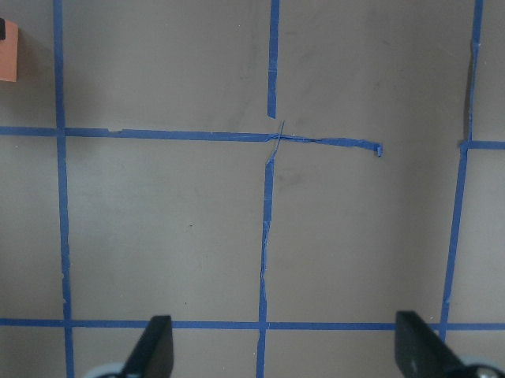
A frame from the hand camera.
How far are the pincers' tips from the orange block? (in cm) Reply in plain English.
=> I estimate 39.4 centimetres.
